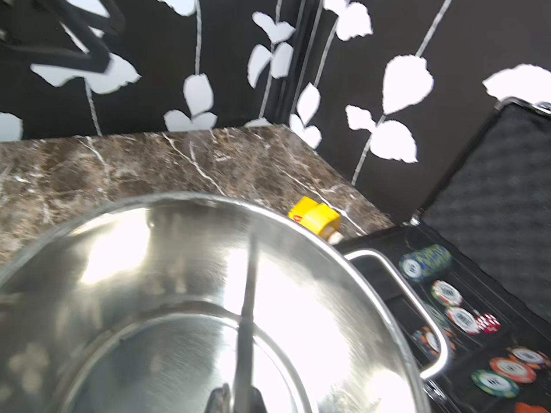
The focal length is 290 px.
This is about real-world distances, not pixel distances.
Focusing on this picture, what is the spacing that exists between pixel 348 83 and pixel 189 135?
1.244ft

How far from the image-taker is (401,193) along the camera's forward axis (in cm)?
64.1

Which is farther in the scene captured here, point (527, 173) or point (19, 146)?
point (19, 146)

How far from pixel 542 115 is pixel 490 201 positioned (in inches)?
4.52

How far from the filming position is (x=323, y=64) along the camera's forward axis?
2.516 ft

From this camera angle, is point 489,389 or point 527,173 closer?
point 489,389

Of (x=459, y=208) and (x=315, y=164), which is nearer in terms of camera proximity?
(x=459, y=208)

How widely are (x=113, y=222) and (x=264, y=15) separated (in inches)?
26.01

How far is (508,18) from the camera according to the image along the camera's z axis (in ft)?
1.576

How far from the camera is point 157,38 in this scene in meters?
0.618

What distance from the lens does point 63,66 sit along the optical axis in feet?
0.633

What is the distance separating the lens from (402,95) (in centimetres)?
61.5

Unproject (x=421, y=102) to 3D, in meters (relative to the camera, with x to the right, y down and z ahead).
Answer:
(0.255, -0.171, 0.588)

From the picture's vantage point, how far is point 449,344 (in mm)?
392

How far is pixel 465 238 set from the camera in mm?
514

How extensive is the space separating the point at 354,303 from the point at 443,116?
44.6cm

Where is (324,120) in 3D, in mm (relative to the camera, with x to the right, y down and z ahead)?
(115, -197, 786)
